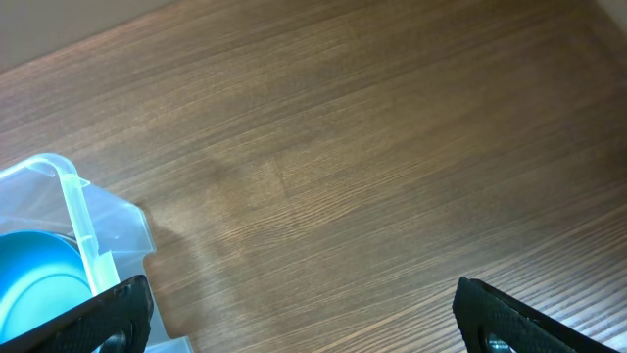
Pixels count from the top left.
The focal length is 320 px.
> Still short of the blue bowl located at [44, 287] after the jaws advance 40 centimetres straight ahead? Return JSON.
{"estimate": false}
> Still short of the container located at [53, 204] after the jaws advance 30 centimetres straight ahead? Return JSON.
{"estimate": false}
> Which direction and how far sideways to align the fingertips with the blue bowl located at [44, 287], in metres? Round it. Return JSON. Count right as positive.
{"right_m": -0.29}
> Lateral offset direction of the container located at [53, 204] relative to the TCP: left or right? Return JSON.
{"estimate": "left"}
